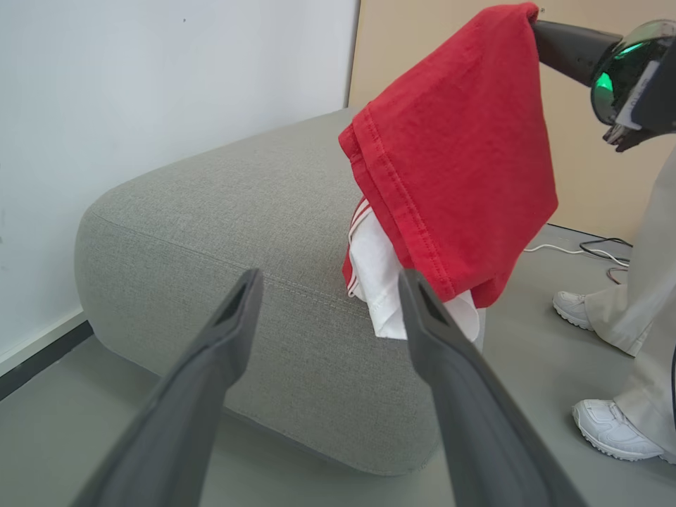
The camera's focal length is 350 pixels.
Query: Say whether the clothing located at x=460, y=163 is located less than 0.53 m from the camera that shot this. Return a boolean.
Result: True
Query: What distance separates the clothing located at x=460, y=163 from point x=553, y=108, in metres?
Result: 1.360 m
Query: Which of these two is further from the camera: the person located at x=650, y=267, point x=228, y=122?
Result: Point x=228, y=122
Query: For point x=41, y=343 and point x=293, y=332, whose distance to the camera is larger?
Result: Point x=41, y=343
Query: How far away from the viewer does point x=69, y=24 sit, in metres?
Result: 0.470 m
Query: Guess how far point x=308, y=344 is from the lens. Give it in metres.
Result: 0.363 m
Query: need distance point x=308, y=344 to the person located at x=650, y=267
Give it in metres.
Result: 0.760 m
